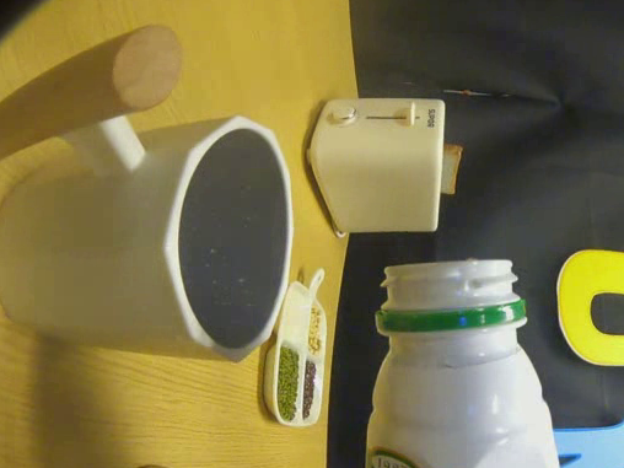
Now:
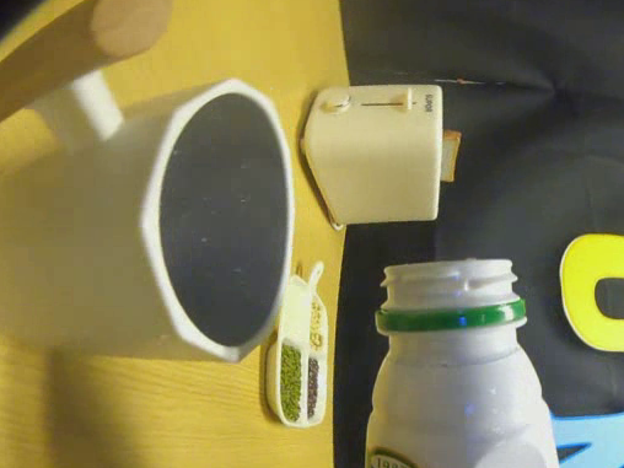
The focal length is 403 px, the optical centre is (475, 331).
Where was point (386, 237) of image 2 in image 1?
[388, 240]
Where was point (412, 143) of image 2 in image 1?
[413, 156]
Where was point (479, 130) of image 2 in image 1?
[481, 145]
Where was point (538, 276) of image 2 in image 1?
[535, 290]
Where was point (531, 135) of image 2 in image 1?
[535, 148]
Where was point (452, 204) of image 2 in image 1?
[452, 216]
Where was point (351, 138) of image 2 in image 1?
[355, 150]
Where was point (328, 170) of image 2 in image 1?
[332, 180]
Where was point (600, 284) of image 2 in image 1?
[596, 299]
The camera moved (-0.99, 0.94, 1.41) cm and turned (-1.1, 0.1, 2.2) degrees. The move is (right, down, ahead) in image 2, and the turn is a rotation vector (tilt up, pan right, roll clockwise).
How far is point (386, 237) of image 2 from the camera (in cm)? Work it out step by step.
Match in image 1: (388, 240)
Lens distortion: too large to triangulate
Depth ≈ 79.2 cm
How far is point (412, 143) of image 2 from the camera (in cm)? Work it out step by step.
Match in image 1: (413, 156)
Lens distortion: too large to triangulate
Depth ≈ 41.0 cm
